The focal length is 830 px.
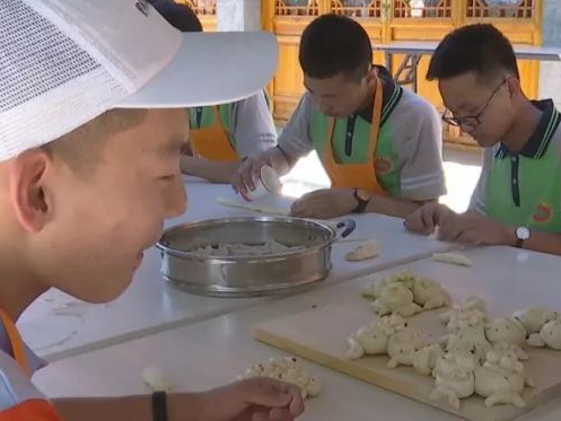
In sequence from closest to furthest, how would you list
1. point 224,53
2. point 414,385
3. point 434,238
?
point 224,53 < point 414,385 < point 434,238

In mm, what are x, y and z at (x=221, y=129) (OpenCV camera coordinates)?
(-248, -352, 3667)

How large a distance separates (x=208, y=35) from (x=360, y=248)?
45.1 inches

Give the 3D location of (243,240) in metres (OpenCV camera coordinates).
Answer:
(-0.09, 0.08, 2.14)

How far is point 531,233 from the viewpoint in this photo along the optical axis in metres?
2.30

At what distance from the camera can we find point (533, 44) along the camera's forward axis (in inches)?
269

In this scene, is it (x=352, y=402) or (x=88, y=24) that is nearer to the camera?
(x=88, y=24)

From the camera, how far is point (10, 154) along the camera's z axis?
0.78 m

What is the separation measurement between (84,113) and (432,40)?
7.10 meters

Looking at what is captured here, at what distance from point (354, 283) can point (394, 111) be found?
1.30 m

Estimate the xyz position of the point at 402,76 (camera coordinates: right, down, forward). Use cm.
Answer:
(113, -124, 763)

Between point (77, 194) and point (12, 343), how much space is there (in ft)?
0.59

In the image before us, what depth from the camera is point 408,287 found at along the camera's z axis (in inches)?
65.5

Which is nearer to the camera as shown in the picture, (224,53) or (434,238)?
(224,53)

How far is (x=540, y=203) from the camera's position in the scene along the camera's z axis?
2.52 meters

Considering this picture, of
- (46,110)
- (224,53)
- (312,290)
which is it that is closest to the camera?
(46,110)

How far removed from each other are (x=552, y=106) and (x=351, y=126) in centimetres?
82

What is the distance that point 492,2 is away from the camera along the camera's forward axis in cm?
717

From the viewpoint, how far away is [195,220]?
232 centimetres

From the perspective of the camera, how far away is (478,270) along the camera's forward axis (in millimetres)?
1943

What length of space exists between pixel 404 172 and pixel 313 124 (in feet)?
1.58

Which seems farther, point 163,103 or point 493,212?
point 493,212

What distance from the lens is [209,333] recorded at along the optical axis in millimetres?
1594
